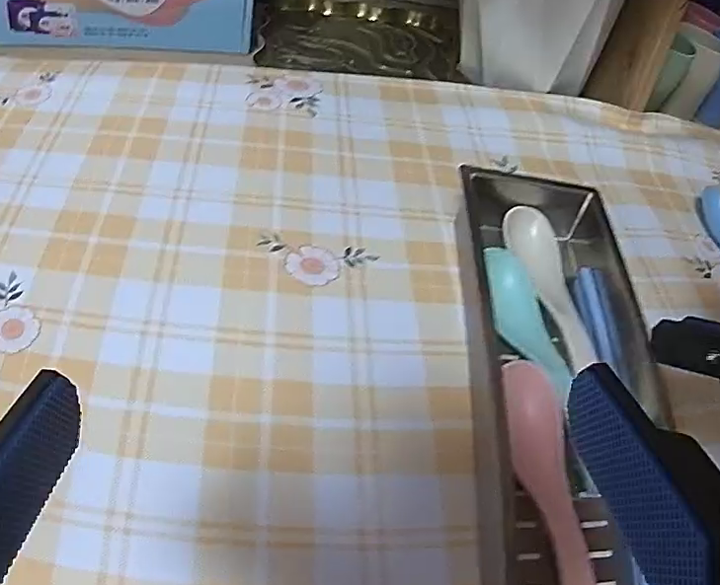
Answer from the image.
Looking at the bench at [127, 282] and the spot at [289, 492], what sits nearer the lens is the spot at [289, 492].
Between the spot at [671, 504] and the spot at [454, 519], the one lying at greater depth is the spot at [454, 519].
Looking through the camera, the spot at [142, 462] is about 0.247 m away.
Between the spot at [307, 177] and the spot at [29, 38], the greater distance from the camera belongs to the spot at [29, 38].
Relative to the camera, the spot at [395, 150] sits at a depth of 0.428 m.
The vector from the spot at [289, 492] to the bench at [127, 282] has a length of 0.142 m.
